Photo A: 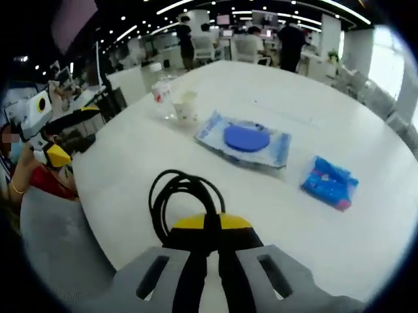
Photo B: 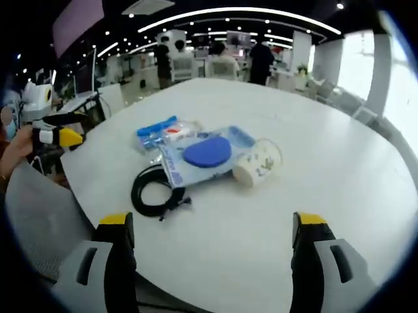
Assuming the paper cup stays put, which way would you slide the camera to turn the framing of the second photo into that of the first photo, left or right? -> right
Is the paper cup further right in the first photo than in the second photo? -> no
